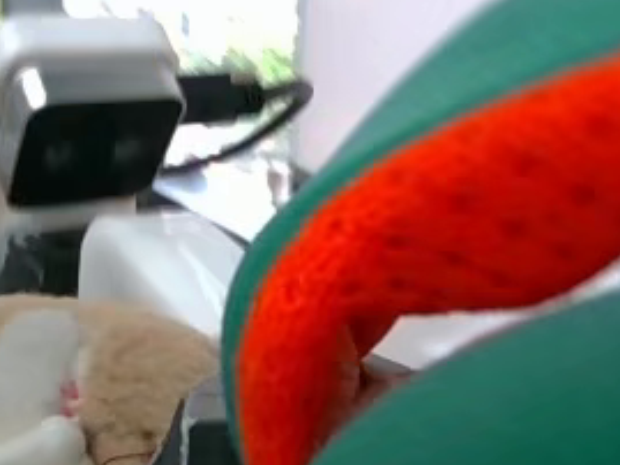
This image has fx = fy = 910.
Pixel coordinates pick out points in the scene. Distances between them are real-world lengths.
est. distance point (314,351) to point (47,392): 0.08 meters
distance from camera to point (123,403): 0.13 meters
measured distance point (194,93) to point (139,130): 0.03 meters
point (139,130) or point (47,392) in front: point (47,392)
